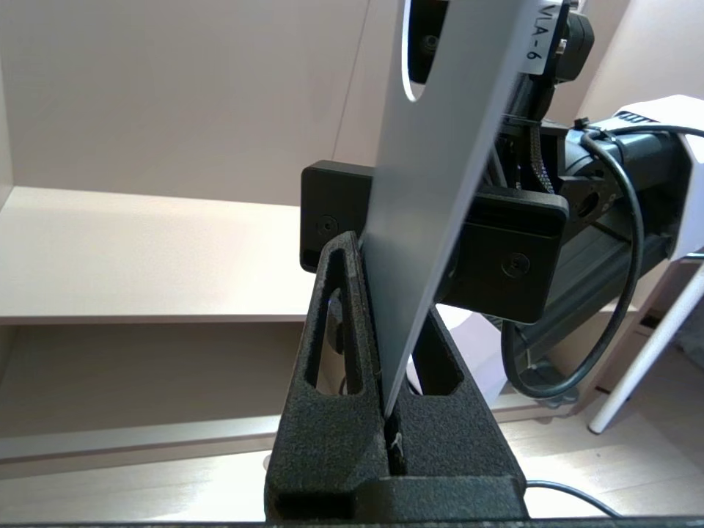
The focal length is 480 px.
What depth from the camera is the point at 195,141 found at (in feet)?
3.271

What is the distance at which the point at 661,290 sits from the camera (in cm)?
119.3

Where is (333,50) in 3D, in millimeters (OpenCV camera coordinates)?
(-42, -448, 998)

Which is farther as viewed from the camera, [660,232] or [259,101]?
[259,101]

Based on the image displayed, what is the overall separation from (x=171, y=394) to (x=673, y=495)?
1.232 meters

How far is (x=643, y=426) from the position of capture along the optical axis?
1.408 metres

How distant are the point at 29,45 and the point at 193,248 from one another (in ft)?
1.483

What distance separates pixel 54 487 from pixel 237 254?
0.534 m

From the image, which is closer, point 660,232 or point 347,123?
point 660,232

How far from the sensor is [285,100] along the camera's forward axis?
3.341ft

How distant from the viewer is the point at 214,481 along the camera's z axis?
2.999 ft

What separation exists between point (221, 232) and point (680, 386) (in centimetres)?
159.9

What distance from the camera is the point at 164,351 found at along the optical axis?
1.116 m

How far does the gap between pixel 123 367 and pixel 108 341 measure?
0.089 m

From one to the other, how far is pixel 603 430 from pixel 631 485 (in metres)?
0.164

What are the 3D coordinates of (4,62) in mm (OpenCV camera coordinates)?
(-613, -356, 796)

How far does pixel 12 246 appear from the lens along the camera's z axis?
0.761m

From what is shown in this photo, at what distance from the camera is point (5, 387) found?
89.6 centimetres

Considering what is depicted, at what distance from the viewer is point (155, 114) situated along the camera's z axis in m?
0.937

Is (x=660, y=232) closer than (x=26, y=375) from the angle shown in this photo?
Yes

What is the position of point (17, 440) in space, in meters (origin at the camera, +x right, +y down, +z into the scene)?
(-0.614, 0.324, 0.825)
